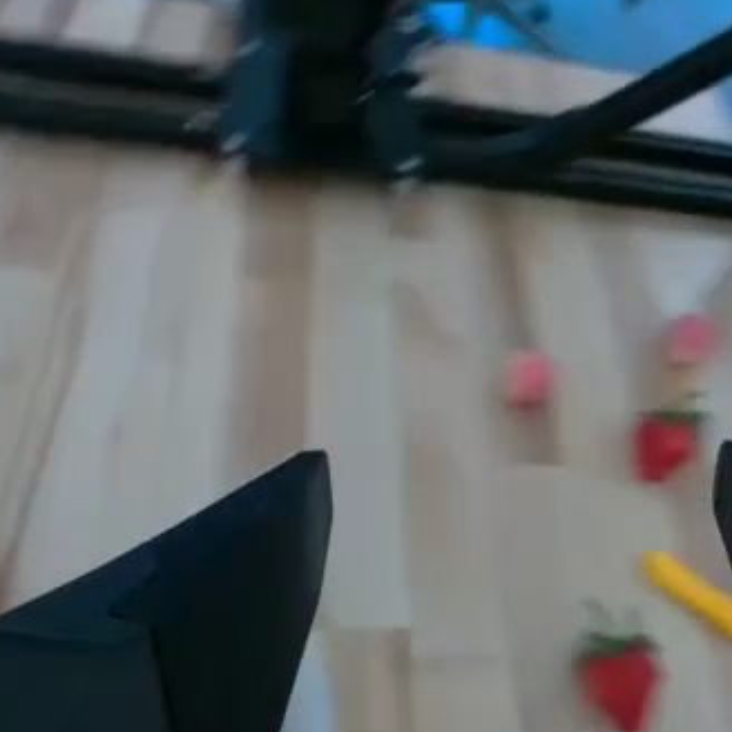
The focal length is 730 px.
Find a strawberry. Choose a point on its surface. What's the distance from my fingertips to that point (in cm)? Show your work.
Where the fingertips would meet: pixel (520, 480), depth ≈ 11.0 cm
Strawberry: pixel (617, 659), depth ≈ 28.7 cm
Forward = object depth - fingertip depth = 28.7 - 11.0 = 17.7 cm
Right of the fingertips ≈ 5.5 cm
Down from the fingertips ≈ 10.2 cm
Total distance = √(forward² + right² + down²) = √(17.7² + 5.5² + 10.2²) = 21.2 cm
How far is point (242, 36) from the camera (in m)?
0.514
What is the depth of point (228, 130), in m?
0.444
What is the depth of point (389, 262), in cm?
43.8
